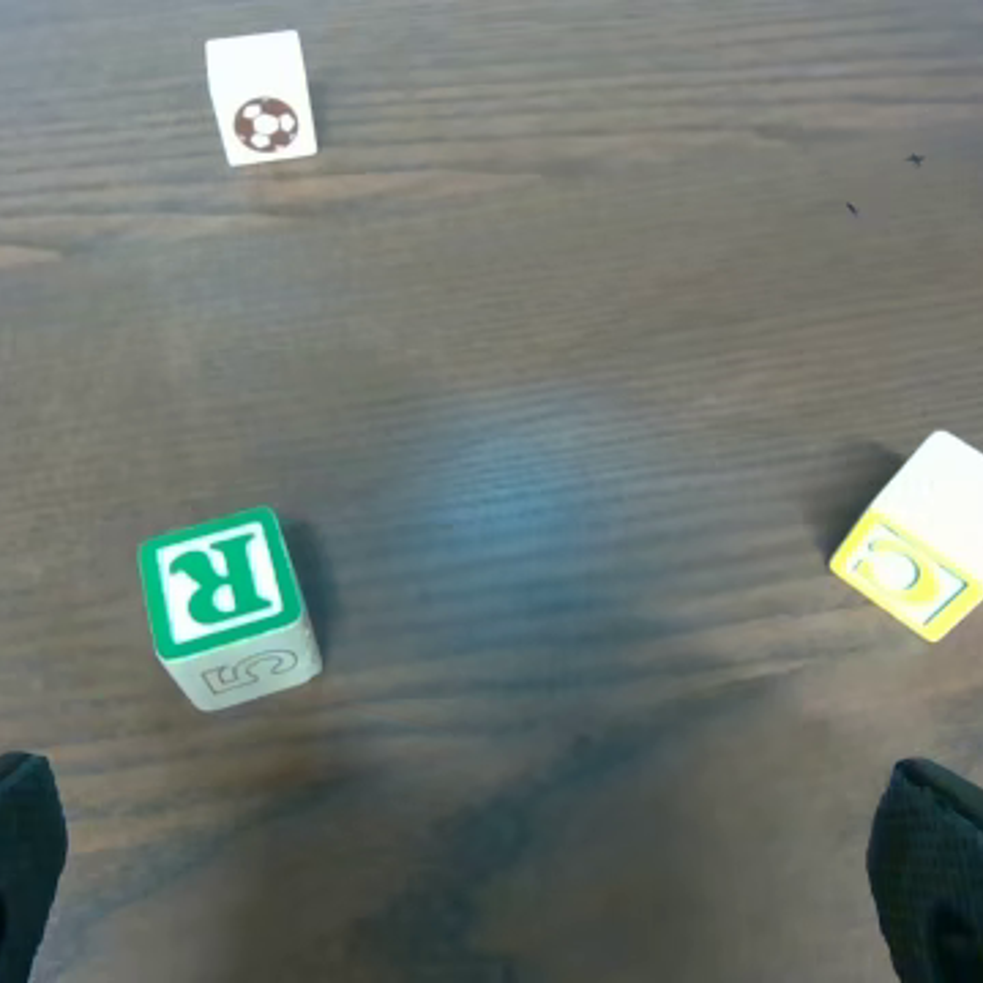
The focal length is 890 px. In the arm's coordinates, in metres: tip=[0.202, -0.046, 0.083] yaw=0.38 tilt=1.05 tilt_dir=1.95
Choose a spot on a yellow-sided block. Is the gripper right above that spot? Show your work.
Yellow-sided block: pixel (918, 585)
Going straight down, the gripper lands at: (455, 935)
Offset right in the picture ≈ 0.103 m
Offset up in the picture ≈ 0.070 m
Picture right, in the arm's axes = (cos(yaw), sin(yaw)) = (cos(0.38), sin(0.38)) = (0.929, 0.371)
Picture up, in the arm's axes = (-sin(yaw), cos(yaw)) = (-0.371, 0.929)
Move = offset right · picture right + offset up · picture up = 0.103 · (0.929, 0.371) + 0.070 · (-0.371, 0.929) = (0.070, 0.103) m
Target = tip + move = (0.202, -0.046) + (0.070, 0.103) = (0.272, 0.057) m
Distance to move = √(0.070² + 0.103²) = 0.125 m
Lined up (within 0.02 m)? 0.125 ≥ 0.02, so no
